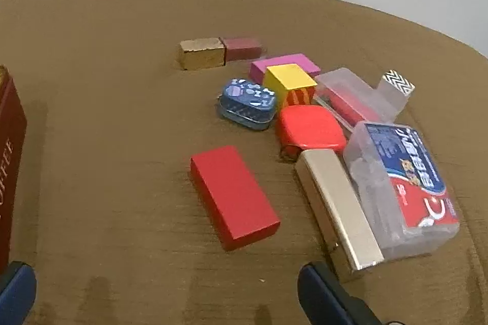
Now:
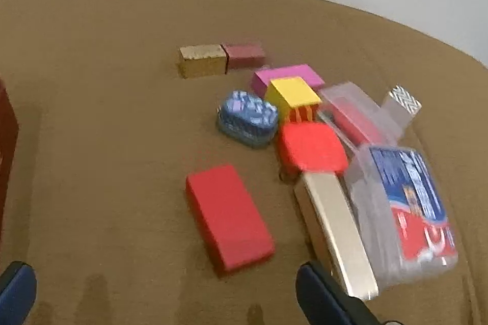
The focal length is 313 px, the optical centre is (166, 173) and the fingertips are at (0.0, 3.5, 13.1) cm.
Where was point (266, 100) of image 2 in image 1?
[264, 85]
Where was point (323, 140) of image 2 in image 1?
[320, 121]
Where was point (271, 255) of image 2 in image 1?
[276, 227]
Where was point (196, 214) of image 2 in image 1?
[201, 192]
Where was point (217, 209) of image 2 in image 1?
[221, 185]
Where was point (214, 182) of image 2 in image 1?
[218, 162]
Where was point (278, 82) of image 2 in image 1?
[275, 68]
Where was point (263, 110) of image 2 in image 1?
[261, 94]
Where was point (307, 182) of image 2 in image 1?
[307, 159]
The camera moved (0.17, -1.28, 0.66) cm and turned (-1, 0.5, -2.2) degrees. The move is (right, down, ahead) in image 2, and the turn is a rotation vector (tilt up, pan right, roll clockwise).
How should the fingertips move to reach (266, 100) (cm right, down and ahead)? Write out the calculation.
Same point in image 1: (264, 85)
Lens distortion: too large to triangulate
Depth ≈ 20.0 cm
Right of the camera ≈ 6.7 cm
Down from the camera ≈ -4.9 cm
From the fingertips = (right, down, depth) - fingertips = (6.7, -4.9, 20.0) - (0.0, 3.5, 13.1) = (6.7, -8.4, 6.9) cm
Between the fingers? no
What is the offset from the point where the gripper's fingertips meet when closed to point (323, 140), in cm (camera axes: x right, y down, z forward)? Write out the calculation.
Same point in image 1: (320, 121)
Lens distortion: too large to triangulate
Depth ≈ 17.7 cm
Right of the camera ≈ 9.7 cm
Down from the camera ≈ -2.0 cm
From the fingertips = (right, down, depth) - fingertips = (9.7, -2.0, 17.7) - (0.0, 3.5, 13.1) = (9.7, -5.5, 4.6) cm
Between the fingers? no
